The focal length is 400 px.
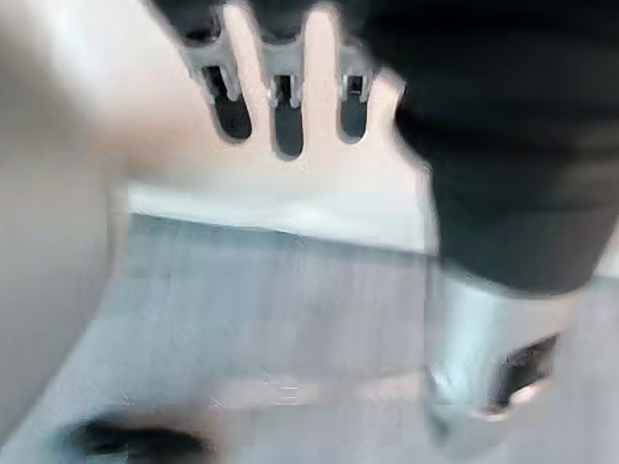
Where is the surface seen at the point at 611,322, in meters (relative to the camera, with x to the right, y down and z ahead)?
(0.662, 0.198, 0.824)

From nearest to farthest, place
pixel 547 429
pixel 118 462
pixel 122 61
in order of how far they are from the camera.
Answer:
pixel 122 61 < pixel 118 462 < pixel 547 429

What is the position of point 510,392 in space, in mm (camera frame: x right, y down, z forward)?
(84, 67, 163)

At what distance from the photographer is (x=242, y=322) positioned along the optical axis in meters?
0.591

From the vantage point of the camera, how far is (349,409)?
62.8 cm

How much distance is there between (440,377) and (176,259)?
465mm

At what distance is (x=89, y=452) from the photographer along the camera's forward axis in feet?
1.718

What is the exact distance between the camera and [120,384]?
1.772 ft

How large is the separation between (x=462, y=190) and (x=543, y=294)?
0.117 feet

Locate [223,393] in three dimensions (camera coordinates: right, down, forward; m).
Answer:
(-0.117, 0.223, 0.576)

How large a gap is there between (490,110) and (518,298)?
0.178ft

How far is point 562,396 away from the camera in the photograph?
765 millimetres

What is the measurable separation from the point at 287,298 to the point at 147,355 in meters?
0.196

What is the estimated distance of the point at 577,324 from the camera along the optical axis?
0.793 m

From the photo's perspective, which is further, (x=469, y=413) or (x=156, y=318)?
(x=156, y=318)

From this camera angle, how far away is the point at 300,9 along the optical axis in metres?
0.068

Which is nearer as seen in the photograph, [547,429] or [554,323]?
[554,323]

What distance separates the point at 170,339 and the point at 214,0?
0.551 meters

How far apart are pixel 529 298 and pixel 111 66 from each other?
271 millimetres

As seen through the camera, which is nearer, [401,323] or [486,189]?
[486,189]

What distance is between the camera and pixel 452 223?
0.087m

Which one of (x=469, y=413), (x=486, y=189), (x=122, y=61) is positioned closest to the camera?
(x=486, y=189)

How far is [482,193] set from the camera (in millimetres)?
72
